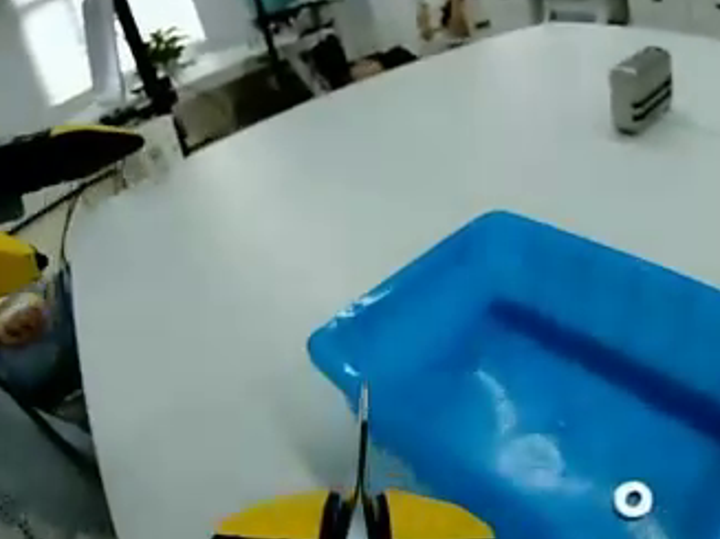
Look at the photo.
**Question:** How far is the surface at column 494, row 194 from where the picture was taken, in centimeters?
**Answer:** The depth is 34.6 cm.

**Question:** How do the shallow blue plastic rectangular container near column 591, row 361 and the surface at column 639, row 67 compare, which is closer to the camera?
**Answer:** It's the shallow blue plastic rectangular container near column 591, row 361.

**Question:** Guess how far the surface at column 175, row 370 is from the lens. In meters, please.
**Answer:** About 0.268 m from the camera.

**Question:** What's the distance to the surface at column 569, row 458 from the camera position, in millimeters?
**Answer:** The depth is 160 mm.

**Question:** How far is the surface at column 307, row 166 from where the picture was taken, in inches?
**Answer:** Roughly 19.4 in.

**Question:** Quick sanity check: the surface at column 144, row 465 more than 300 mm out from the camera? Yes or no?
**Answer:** no

